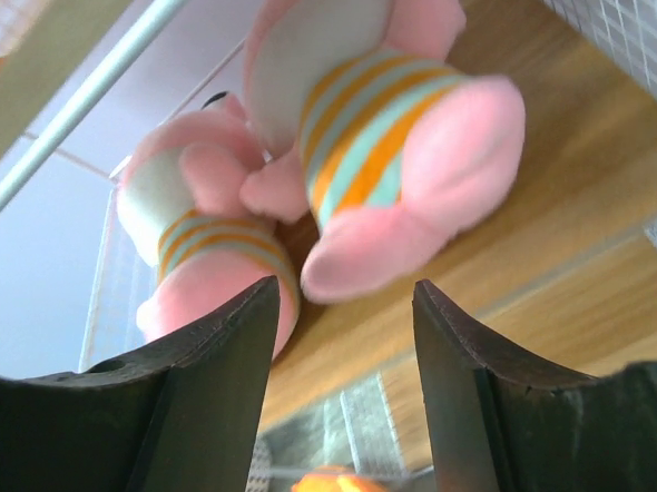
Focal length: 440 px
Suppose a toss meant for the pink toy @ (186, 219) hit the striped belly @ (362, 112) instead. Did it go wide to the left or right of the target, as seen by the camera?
right
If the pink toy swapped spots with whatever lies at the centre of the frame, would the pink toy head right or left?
right
